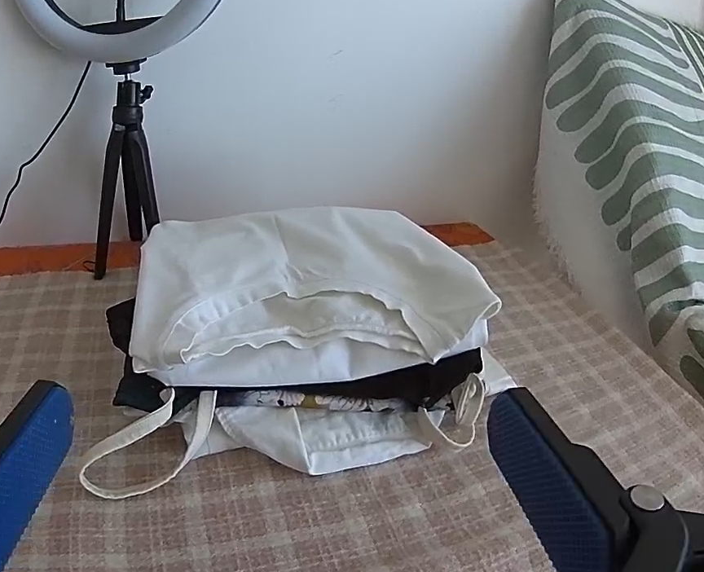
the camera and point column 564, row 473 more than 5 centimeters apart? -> Yes
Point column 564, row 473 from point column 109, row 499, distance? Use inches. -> Approx. 11.2 inches
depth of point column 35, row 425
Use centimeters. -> Approx. 8.1 centimeters
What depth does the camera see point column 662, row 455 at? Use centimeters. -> Approx. 35.7 centimeters
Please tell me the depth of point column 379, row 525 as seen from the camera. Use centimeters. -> Approx. 29.0 centimeters
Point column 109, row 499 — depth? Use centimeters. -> Approx. 27.0 centimeters
